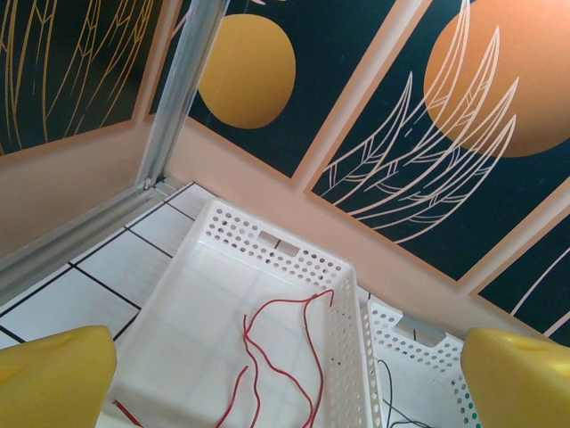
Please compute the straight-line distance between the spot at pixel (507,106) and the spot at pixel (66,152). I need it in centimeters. approx. 59.7 cm
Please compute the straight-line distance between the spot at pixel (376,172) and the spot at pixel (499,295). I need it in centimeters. approx. 31.3 cm
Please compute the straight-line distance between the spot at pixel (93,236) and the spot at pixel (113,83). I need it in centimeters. approx. 20.8 cm
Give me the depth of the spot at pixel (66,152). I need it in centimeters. approx. 43.9 cm
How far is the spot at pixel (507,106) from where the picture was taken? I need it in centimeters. approx. 49.3 cm
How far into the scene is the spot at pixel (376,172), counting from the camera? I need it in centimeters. approx. 58.1 cm
